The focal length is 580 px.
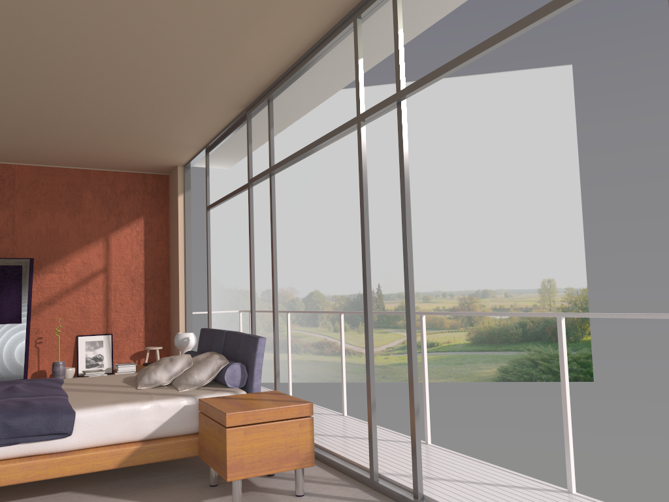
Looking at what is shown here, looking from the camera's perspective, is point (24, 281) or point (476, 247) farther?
point (476, 247)

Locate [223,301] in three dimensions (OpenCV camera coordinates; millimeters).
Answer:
(-4977, 2233, 25885)

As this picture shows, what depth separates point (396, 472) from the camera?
374 cm

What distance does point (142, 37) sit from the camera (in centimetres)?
424

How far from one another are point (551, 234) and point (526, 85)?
6.20 m

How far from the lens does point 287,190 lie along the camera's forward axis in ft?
84.2

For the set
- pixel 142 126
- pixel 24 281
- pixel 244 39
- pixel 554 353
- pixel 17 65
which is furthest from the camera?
pixel 554 353

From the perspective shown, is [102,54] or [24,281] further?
[24,281]

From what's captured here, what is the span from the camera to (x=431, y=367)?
23.8 m

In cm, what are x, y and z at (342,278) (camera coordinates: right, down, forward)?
(35, 119, 2483)

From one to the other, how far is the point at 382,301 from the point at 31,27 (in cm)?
2110

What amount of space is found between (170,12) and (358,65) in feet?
4.31

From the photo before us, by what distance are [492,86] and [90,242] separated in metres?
20.0

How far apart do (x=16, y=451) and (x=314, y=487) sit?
1833 mm

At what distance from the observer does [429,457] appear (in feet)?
13.4

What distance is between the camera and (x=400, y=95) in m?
3.42

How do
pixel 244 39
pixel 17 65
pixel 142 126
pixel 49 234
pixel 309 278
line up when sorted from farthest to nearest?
pixel 309 278 → pixel 49 234 → pixel 142 126 → pixel 17 65 → pixel 244 39

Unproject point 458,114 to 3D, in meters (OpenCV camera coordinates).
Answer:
(5.20, -5.75, 24.33)

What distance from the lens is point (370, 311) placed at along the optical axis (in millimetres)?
3746

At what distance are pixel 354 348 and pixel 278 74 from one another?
20.3m

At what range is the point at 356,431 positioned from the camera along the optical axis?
4.95m

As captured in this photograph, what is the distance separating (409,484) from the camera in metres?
3.50

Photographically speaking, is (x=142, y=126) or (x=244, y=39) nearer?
(x=244, y=39)
